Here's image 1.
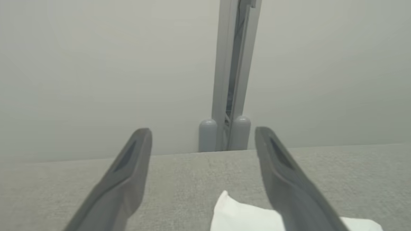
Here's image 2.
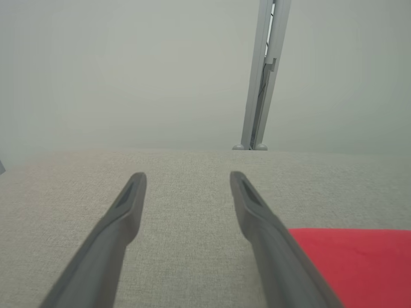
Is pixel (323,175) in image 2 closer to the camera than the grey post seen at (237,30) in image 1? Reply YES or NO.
YES.
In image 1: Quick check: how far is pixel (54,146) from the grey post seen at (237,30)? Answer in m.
0.457
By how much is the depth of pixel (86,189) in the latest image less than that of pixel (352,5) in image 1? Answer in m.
0.192
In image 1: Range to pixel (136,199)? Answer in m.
0.085
